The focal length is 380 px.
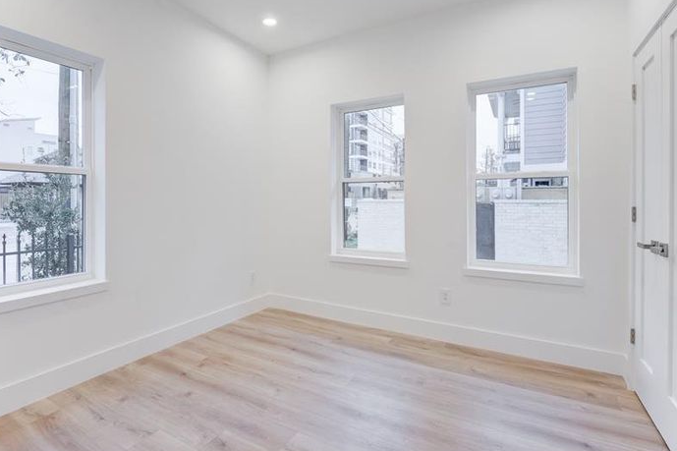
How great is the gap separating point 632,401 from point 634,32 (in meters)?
2.29

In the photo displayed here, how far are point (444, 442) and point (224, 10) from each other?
11.5ft

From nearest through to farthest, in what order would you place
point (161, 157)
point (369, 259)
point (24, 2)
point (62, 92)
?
point (24, 2) < point (62, 92) < point (161, 157) < point (369, 259)

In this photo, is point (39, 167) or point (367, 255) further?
point (367, 255)

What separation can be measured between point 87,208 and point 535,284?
11.1 ft

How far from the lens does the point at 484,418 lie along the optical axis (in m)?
2.25

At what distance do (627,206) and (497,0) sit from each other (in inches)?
72.3

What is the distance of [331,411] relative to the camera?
88.2 inches

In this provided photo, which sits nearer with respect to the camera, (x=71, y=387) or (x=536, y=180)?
(x=71, y=387)

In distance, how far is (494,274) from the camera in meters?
3.18

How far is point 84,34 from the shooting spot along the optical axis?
2.31 m

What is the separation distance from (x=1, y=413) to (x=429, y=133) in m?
3.54

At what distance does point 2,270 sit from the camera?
210cm

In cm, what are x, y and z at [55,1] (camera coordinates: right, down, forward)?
(-180, -142, 214)

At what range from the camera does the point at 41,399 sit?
7.16 ft

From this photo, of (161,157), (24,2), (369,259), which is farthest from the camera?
(369,259)

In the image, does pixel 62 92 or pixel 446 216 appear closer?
pixel 62 92

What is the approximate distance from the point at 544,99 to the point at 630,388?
2.10 metres

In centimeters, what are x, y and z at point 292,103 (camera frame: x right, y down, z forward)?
(-52, -133, 399)

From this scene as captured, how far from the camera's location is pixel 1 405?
201 centimetres

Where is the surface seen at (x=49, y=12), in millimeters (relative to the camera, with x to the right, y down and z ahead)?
(-1811, -1337, 2116)

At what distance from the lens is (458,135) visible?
128 inches

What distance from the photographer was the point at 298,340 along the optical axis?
3291 mm
